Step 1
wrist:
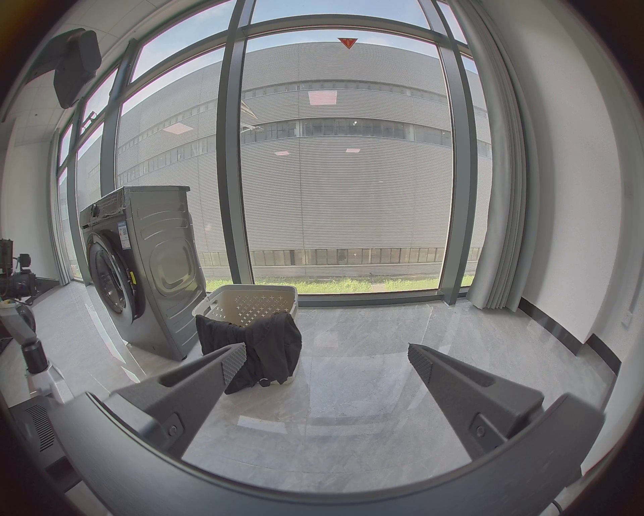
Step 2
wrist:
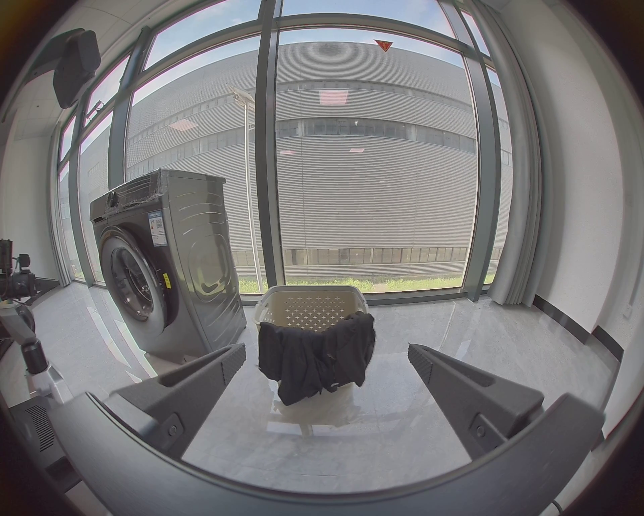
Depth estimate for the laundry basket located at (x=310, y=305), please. 73.1 cm
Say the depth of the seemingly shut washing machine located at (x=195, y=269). 55.0 cm
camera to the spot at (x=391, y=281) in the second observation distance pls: 117.6 cm
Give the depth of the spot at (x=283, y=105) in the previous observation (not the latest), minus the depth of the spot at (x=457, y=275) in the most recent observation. -35.3 cm
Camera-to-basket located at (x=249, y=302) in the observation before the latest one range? 74.4 cm
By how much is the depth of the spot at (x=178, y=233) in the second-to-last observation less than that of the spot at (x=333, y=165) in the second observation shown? 23.0 cm
